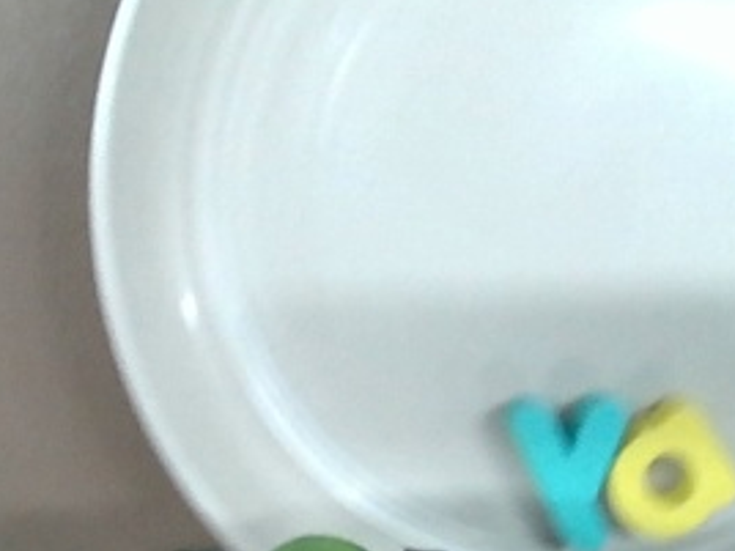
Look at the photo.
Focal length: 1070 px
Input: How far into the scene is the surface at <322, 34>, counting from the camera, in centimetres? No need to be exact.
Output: The depth is 20 centimetres.
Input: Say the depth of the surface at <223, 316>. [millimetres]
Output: Around 207 millimetres.
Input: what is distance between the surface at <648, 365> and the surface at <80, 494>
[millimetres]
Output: Estimated: 119 millimetres.
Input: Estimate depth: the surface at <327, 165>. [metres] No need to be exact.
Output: The depth is 0.21 metres.
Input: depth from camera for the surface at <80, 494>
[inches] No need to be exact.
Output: About 9 inches.
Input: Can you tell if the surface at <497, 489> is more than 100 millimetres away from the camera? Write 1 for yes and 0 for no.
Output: 1
